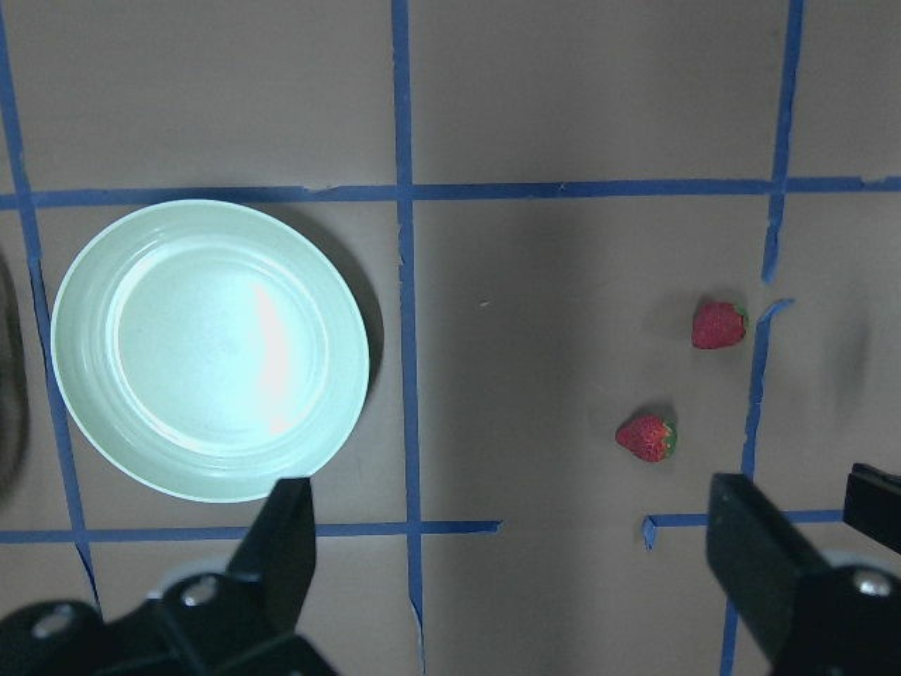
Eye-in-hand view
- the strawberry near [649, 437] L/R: right
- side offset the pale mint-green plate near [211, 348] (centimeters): 18.4 to the left
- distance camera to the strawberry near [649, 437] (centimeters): 43.6
